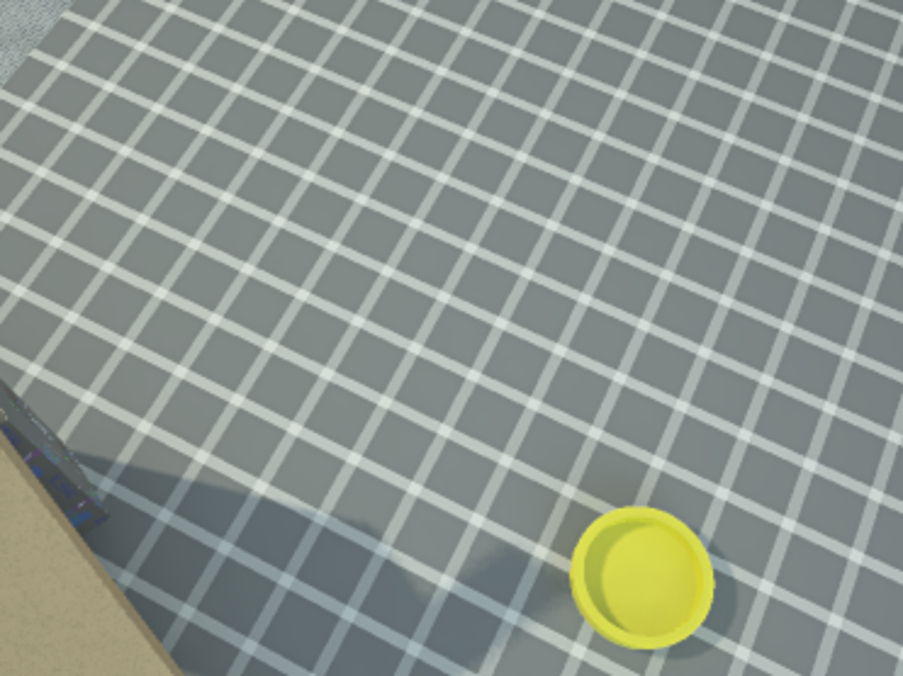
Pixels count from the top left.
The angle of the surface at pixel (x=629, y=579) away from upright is 90°.
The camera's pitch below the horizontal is 65°.
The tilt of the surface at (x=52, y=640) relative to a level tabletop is 48°.
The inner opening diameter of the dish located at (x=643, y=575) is 2.0 inches.
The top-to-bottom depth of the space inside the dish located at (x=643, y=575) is 0.3 inches.
